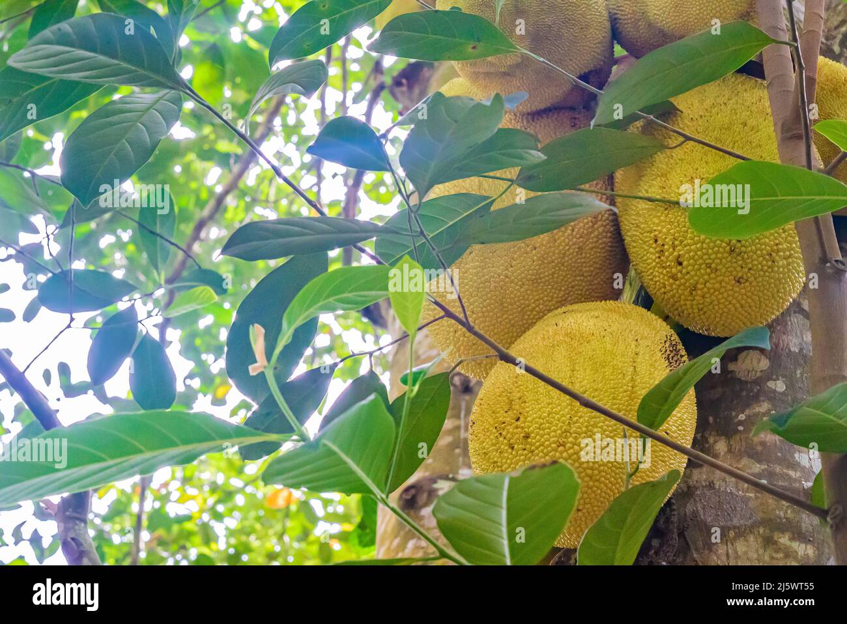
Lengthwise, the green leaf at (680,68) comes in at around 0.160m.
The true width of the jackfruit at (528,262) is 0.229m.
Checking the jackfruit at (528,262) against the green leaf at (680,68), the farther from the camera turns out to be the jackfruit.
